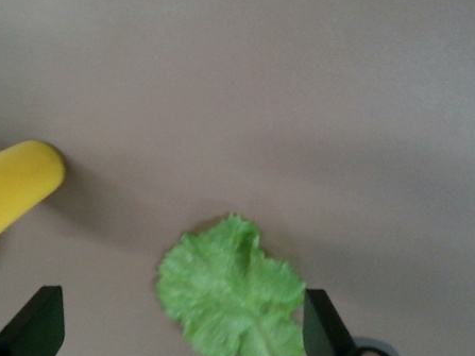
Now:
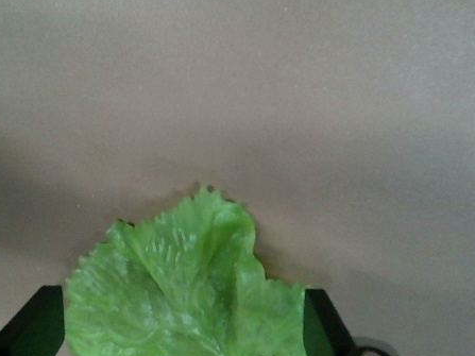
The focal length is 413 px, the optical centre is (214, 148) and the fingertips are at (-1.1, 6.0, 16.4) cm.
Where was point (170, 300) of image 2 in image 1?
[215, 273]
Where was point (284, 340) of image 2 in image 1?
[275, 289]
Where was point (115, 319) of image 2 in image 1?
[186, 285]
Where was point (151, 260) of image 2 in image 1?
[205, 252]
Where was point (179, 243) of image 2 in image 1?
[220, 243]
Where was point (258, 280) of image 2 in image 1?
[261, 259]
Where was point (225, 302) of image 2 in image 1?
[244, 273]
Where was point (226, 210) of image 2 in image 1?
[244, 225]
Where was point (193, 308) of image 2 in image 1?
[228, 277]
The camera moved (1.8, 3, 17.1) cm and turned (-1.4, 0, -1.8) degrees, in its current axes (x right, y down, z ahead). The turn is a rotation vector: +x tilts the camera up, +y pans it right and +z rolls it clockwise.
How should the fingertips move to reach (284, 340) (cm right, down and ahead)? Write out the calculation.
In image 1: (275, 289)
Lens distortion: small
With the camera's turn undone = (275, 289) rotated by (1.4, 0, 1.8) degrees = (270, 280)
Disparity in y = 280 - 340 = -60 px
Pixels from centre = 280 - 148 = 132 px
Depth = (focal length * move down - pixels from centre * move ahead) / disparity = (413 * 3 - 132 * 17.1) / (-60) = (1239 - 2257.2) / (-60) = -1018.2 / (-60) = 17.0 cm
Right of the camera = (x - centre x) * depth / focal length = (284 - 214) * 17.0 / 413 = 2.9 cm
Down from the camera = (y - centre y) * depth / focal length = (340 - 148) * 17.0 / 413 = 7.9 cm
From the fingertips = (right, down, depth) - fingertips = (2.9, 7.9, 17.0) - (-1.1, 6.0, 16.4) = (4.0, 1.9, 0.6) cm
Between the fingers? no
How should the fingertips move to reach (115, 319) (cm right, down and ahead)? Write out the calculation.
In image 1: (186, 285)
Lens distortion: small
With the camera's turn undone = (186, 285) rotated by (1.4, 0, 1.8) degrees = (182, 273)
Disparity in x = 182 - 115 = 67 px
Pixels from centre = 182 - 214 = -32 px
Depth = (focal length * move right - pixels from centre * move ahead) / disparity = (413 * 1.8 - (-32) * 17.1) / 67 = (743.4 - (-547.2)) / 67 = 1290.6 / 67 = 19.3 cm
Right of the camera = (x - centre x) * depth / focal length = (115 - 214) * 19.3 / 413 = -4.6 cm
Down from the camera = (y - centre y) * depth / focal length = (319 - 148) * 19.3 / 413 = 8.0 cm
From the fingertips = (right, down, depth) - fingertips = (-4.6, 8.0, 19.3) - (-1.1, 6.0, 16.4) = (-3.5, 2.0, 2.9) cm
Between the fingers? no
